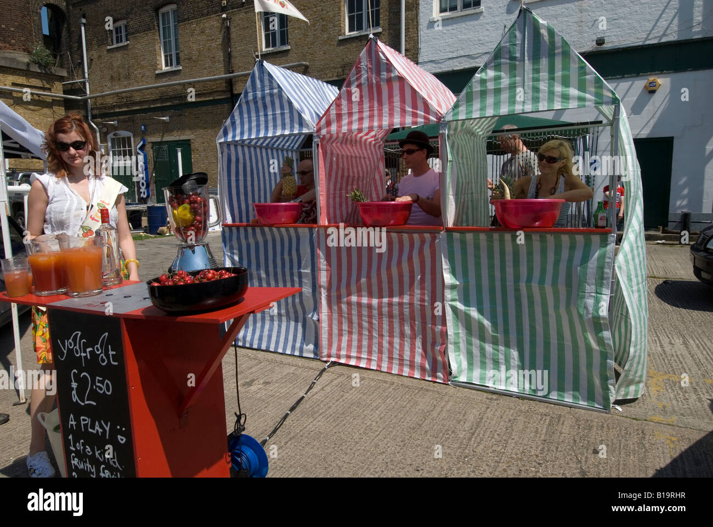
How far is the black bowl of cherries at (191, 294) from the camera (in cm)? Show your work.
Edge pixels: (148, 294), (248, 287)
Actual size ≈ 39.0 cm
Size in the image = √((248 − 148)² + (294 − 287)²) = 100 px
Focal length ≈ 480 px
Distance from the camera = focal length × actual size ÷ size in the image = 480 × 39.0 ÷ 100 = 187.2 cm
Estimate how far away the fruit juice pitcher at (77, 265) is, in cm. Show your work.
Edge pixels: (80, 237), (80, 297)
Actual size ≈ 28.4 cm
Size in the image = 297 − 237 = 60 px
Distance from the camera = focal length × actual size ÷ size in the image = 480 × 28.4 ÷ 60 = 227.2 cm
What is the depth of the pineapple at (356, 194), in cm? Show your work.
Edge pixels: (354, 188), (366, 201)
Actual size ≈ 16.3 cm
Size in the image = √((366 − 354)² + (201 − 188)²) = 18 px
Distance from the camera = focal length × actual size ÷ size in the image = 480 × 16.3 ÷ 18 = 434.7 cm
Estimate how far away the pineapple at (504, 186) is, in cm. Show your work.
Edge pixels: (502, 175), (502, 199)
Actual size ≈ 21.2 cm
Size in the image = 199 − 175 = 24 px
Distance from the camera = focal length × actual size ÷ size in the image = 480 × 21.2 ÷ 24 = 424.0 cm
